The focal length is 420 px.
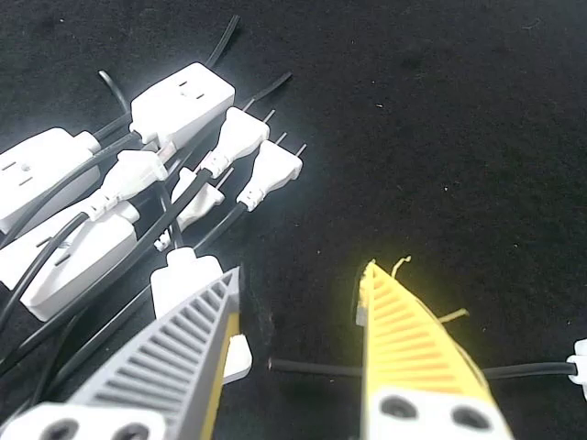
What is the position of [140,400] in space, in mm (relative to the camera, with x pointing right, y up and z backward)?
(-28, -36, -82)

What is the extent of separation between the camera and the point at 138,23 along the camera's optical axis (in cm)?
28.9

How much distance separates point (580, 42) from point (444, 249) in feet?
0.809

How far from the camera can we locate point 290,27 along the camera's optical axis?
30.4 centimetres

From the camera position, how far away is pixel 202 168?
0.198 meters

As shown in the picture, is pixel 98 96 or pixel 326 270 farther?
pixel 98 96

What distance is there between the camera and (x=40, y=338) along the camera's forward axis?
0.157 meters

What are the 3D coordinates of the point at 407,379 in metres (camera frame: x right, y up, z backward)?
(0.027, -0.036, -0.092)

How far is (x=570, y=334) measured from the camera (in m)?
0.202

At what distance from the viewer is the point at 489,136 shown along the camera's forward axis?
0.873ft

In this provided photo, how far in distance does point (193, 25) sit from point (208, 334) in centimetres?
25.4

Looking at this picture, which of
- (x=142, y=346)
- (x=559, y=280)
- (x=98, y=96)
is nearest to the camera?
(x=142, y=346)

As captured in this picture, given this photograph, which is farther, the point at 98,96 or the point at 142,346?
the point at 98,96

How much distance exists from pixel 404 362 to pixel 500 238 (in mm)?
158

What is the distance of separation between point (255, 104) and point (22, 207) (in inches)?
5.50

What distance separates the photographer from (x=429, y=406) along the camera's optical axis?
7.8 cm

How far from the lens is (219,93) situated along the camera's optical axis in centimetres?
22.0

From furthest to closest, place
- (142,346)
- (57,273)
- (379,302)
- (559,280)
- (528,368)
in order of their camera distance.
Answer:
(559,280)
(528,368)
(57,273)
(379,302)
(142,346)

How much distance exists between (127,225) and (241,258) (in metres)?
0.055

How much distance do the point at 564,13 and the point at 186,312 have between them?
16.01 inches

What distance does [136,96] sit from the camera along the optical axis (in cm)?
25.2

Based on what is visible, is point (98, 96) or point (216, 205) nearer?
point (216, 205)

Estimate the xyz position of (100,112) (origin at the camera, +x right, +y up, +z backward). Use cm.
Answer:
(-10.6, 5.9, -24.3)
